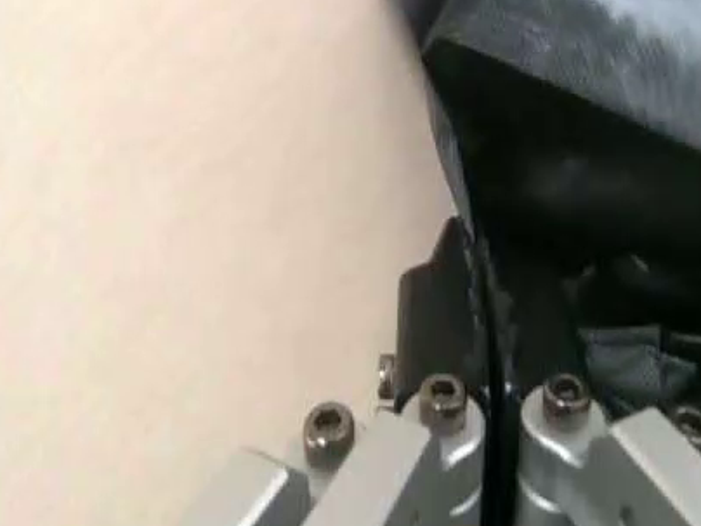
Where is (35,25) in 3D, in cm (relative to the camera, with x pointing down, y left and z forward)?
(-5.6, 9.7, 18.6)

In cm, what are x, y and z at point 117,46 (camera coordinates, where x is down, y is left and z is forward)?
(-5.3, 7.5, 19.1)

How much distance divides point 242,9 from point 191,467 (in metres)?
0.15

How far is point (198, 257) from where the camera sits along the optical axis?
21.9 centimetres

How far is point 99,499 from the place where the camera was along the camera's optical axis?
252 mm

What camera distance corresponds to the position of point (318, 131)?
0.681 feet

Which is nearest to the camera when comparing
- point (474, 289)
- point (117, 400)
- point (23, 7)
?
point (474, 289)

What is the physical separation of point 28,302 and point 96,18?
0.08m

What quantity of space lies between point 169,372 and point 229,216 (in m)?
0.06

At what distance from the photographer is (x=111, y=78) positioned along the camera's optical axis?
19.4cm

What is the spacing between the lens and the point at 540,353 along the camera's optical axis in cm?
10.1

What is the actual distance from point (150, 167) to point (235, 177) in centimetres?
2.9

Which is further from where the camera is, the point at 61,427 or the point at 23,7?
the point at 61,427

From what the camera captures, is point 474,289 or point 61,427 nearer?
point 474,289

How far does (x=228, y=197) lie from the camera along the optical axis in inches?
8.37

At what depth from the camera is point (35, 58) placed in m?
0.19

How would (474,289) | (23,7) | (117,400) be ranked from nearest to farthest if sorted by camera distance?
1. (474,289)
2. (23,7)
3. (117,400)

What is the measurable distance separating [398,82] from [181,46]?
0.245 feet

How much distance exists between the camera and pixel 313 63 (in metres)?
0.20

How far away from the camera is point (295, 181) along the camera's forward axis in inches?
8.40

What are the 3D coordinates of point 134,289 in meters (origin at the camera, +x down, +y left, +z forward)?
(0.007, 0.079, 0.221)
